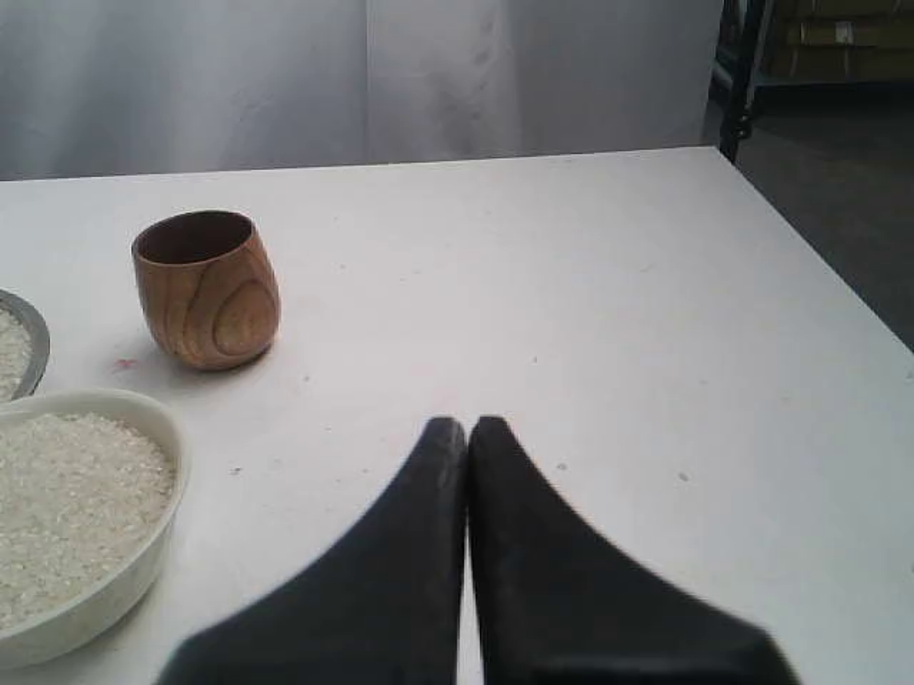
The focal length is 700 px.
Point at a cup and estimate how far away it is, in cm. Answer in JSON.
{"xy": [207, 290], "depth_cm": 37.8}
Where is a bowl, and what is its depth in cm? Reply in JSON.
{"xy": [136, 564], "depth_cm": 25.5}
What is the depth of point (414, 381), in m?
0.410
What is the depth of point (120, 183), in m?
0.653
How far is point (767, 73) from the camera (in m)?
3.081
